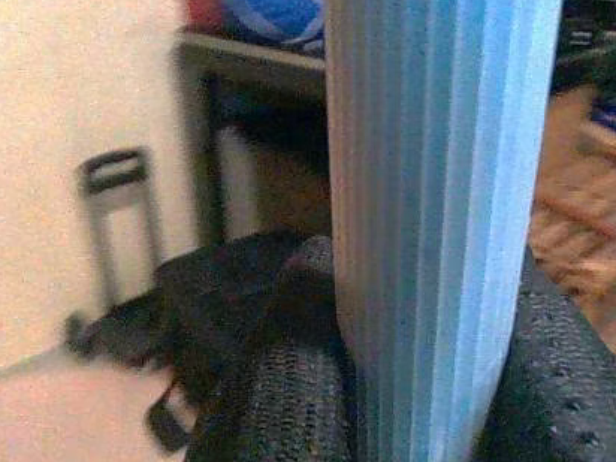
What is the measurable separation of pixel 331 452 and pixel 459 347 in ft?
0.057

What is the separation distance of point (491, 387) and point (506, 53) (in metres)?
0.037

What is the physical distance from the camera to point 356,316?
67mm

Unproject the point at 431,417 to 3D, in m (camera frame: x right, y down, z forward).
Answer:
(0.014, 0.022, 0.069)

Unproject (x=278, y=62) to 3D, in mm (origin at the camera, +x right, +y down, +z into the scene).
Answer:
(-48, -287, 1036)

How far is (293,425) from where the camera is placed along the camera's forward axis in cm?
6.3

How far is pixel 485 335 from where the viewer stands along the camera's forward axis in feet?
0.210

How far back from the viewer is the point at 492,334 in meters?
0.064

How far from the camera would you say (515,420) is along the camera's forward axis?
0.064 metres

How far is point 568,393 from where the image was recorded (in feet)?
0.203

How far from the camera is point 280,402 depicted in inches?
2.52

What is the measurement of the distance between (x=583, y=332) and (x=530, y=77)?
0.125 ft

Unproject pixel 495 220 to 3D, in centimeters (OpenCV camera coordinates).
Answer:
(1.9, -0.1, 5.9)

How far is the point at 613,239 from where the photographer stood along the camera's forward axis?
35.03 inches

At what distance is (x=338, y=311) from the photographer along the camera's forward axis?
7.2 centimetres

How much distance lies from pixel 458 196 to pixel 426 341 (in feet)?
0.054
